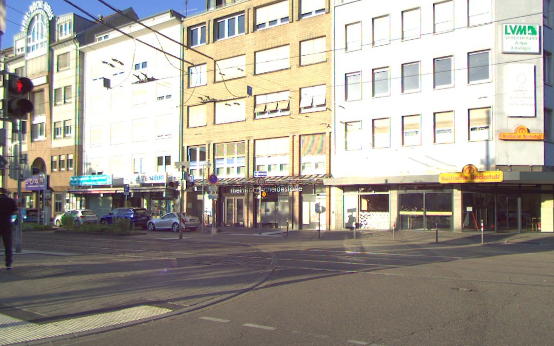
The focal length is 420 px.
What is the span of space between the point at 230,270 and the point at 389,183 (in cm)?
1872

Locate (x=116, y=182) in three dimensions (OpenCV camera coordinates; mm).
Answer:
(-13927, 763, 36311)

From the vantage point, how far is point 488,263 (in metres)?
10.2

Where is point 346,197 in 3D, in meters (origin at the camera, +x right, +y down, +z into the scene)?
(4.43, 1.52, 27.26)

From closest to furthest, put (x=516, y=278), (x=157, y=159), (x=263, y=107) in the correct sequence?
(x=516, y=278) → (x=263, y=107) → (x=157, y=159)

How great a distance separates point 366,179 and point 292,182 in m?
5.22

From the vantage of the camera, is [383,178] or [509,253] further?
[383,178]

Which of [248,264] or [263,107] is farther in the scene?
[263,107]

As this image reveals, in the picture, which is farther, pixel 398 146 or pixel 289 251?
pixel 398 146

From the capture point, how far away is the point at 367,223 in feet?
86.3

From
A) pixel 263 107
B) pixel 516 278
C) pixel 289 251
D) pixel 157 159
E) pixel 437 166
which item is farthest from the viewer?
pixel 157 159

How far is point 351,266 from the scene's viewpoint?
32.4 feet

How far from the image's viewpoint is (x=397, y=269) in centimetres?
900

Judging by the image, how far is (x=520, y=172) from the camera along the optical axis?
21105 millimetres

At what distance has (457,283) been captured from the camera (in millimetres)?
7790

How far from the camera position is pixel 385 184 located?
25962 millimetres

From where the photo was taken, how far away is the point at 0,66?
17.7 feet

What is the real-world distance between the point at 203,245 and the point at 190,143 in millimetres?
22660

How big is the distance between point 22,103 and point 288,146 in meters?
24.3

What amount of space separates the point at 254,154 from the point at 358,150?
26.5 feet

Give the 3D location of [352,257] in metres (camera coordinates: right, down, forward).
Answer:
(1.99, 2.16, 11.26)

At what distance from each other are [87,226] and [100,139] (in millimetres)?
19764

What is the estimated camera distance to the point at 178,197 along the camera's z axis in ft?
113
